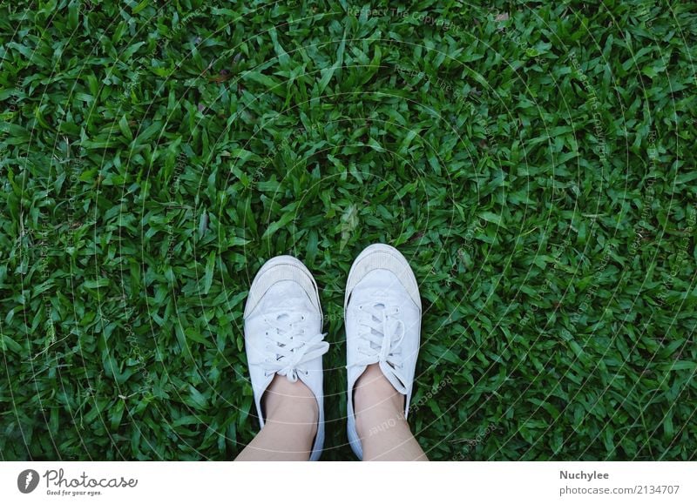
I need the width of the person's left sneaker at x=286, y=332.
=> 0.085 metres
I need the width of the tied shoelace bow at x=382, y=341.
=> 0.052 metres
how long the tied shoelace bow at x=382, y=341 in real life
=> 0.104 metres
